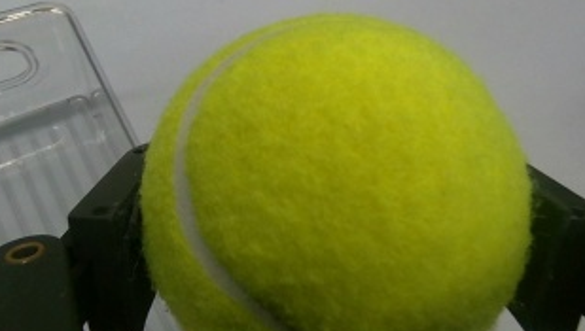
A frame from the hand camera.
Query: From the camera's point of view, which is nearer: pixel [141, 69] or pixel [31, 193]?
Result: pixel [31, 193]
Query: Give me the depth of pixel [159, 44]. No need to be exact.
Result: 26cm
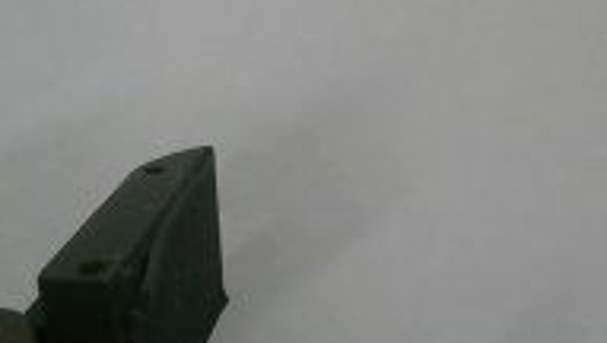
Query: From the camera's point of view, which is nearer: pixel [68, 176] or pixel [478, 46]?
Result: pixel [68, 176]
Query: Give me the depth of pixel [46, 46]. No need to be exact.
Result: 15cm
